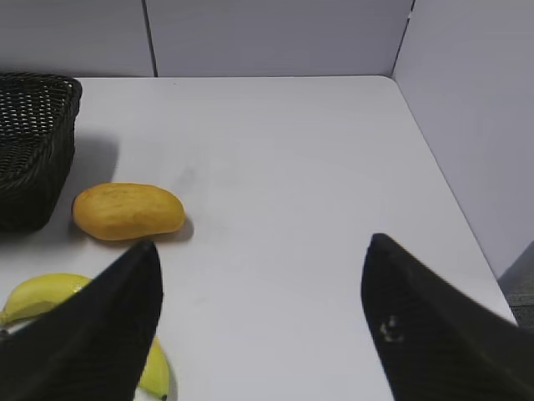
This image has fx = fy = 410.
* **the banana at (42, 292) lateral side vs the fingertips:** left
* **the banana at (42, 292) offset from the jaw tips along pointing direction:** 18.9 centimeters
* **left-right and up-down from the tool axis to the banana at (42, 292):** 18.8 centimeters to the left, 15.7 centimeters down
